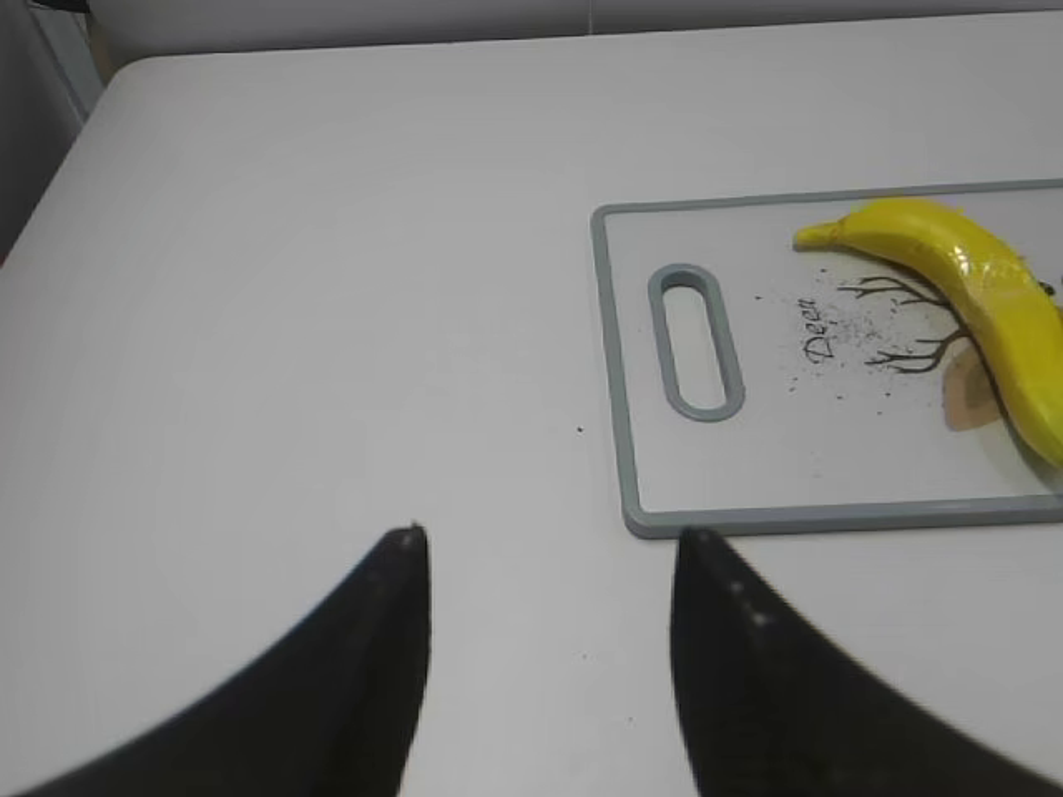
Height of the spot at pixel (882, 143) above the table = 0.0in
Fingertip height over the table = 8.8in
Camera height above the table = 13.3in
